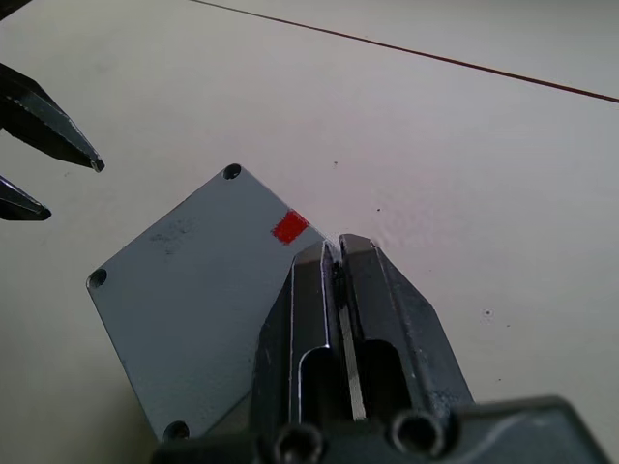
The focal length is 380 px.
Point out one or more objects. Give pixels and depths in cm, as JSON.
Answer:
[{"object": "box", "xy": [194, 299], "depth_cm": 11.1}]

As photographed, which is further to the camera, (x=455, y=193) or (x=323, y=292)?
(x=455, y=193)

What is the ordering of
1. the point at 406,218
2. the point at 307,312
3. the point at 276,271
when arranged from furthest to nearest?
the point at 406,218 → the point at 276,271 → the point at 307,312

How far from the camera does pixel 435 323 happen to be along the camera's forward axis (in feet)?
0.23

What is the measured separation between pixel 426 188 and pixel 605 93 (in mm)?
115

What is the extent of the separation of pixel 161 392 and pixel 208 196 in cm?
6.4

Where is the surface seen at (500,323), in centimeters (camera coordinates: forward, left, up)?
(14.0, -7.1, -3.5)

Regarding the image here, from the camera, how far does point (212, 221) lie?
126mm

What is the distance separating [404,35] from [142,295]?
24.6cm

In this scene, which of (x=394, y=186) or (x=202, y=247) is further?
(x=394, y=186)

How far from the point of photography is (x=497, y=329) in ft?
0.46

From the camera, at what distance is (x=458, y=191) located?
0.587ft

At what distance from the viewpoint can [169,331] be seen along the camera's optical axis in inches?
4.22

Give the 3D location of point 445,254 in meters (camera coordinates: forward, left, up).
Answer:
(0.161, -0.058, -0.011)

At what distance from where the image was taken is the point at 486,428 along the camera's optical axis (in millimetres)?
47

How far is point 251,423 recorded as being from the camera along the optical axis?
61 mm

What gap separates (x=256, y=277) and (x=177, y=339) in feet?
0.09

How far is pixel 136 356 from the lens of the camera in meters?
0.10
